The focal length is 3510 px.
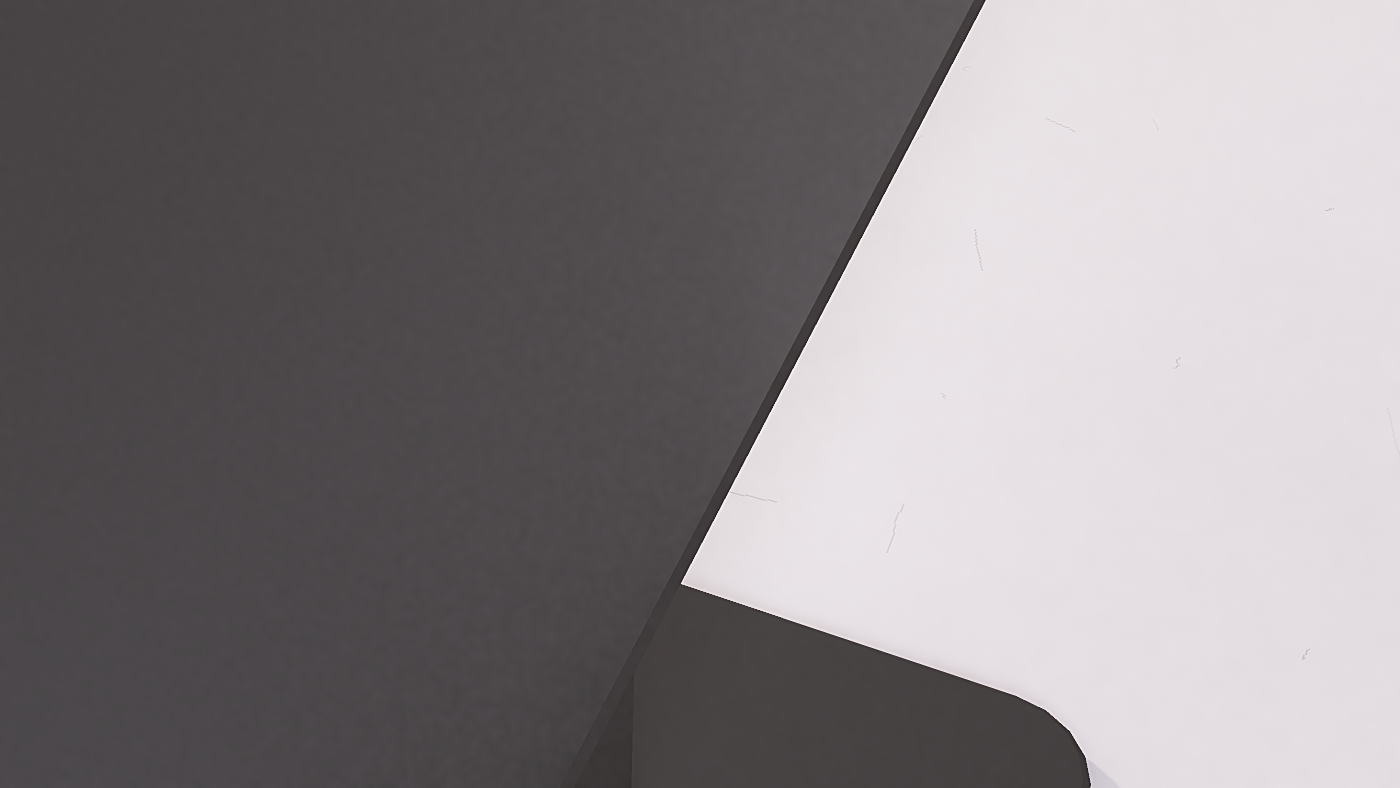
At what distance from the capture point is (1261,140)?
3.187 feet

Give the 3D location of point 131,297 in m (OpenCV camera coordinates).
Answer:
(-0.064, -0.011, 0.397)

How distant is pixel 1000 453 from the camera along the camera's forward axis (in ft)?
2.93

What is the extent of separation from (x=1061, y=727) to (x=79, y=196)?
0.48 m

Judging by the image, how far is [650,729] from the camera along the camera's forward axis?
0.82 meters

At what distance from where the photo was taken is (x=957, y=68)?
0.99 metres

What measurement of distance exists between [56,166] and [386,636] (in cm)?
17.3

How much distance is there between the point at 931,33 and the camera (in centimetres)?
77.9

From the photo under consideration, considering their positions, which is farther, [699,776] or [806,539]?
[806,539]

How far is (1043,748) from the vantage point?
819 mm

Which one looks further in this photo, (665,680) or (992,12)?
(992,12)

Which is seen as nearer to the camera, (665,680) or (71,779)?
(71,779)

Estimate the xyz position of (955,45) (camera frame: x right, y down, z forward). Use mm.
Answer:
(59, -81, 812)

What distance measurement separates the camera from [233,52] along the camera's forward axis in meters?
0.40

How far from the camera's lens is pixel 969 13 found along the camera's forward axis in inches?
32.14

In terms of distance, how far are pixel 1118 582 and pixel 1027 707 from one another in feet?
0.18

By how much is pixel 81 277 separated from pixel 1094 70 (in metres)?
0.64

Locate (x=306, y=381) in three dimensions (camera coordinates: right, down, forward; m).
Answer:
(-0.052, -0.002, 0.461)

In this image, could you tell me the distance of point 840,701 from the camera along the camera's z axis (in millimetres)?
826

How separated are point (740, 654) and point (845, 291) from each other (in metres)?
0.13

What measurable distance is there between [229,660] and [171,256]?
0.261 ft

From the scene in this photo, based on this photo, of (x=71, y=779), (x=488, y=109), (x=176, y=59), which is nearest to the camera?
(x=176, y=59)

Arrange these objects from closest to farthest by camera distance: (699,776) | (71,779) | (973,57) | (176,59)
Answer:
(176,59), (71,779), (699,776), (973,57)
